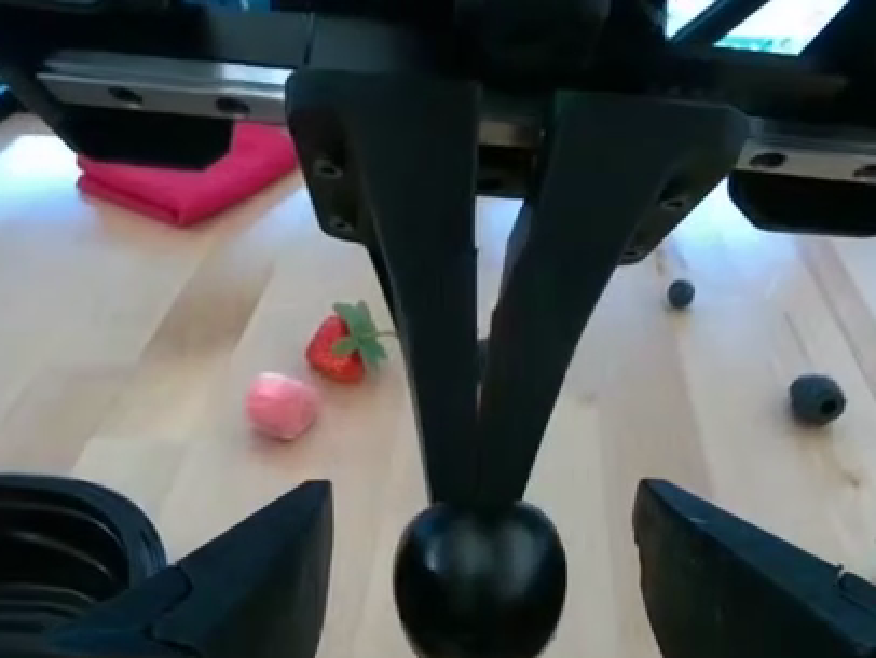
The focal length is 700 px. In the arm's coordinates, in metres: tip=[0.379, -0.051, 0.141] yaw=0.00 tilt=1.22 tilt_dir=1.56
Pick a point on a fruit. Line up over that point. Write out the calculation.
Fruit: pixel (480, 592)
Where the gripper would land: (489, 517)
Gap right in the image ~ -0.002 m
Gap up in the image ~ -0.014 m
Image right, in the arm's axes = (cos(yaw), sin(yaw)) = (cos(0.00), sin(0.00)) = (1.000, 0.000)
Image up, in the arm's axes = (-sin(yaw), cos(yaw)) = (0.000, 1.000)
Move = gap right * image right + gap up * image up = -0.002 * (1.000, 0.000) + (-0.014) * (0.000, 1.000) = (-0.002, -0.014) m
Target = tip + move = (0.379, -0.051) + (-0.002, -0.014) = (0.377, -0.065) m
Length of the move = sqrt((-0.002)**2 + (-0.014)**2) = 0.014 m
Already lined up (within 0.02 m)? 0.014 < 0.02, so yes
